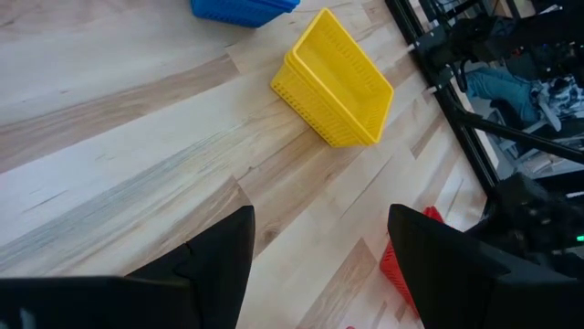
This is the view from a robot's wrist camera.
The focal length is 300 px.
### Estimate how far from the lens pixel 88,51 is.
252 millimetres

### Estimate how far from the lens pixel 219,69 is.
331 millimetres

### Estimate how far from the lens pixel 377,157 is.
477 millimetres

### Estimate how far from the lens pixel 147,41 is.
287 millimetres

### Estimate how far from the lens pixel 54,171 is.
218 millimetres

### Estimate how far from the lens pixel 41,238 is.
204 millimetres

